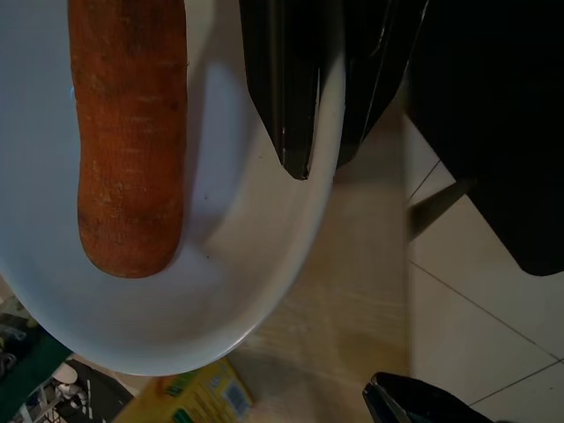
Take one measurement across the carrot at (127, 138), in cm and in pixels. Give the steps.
True size ≈ 3.2 cm
Edge pixels: (80, 140), (186, 136)
Size in pixels = √((186 - 80)² + (140 - 136)²) = 106 px
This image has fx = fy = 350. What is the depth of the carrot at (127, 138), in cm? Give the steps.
Depth = focal length × true size / size in pixels = 350 × 3.2 / 106 = 10.6 cm
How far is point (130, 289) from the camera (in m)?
0.123
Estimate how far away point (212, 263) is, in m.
0.125
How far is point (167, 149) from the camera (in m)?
0.104
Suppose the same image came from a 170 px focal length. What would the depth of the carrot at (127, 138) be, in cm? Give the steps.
Depth = focal length × true size / size in pixels = 170 × 3.2 / 106 = 5.1 cm
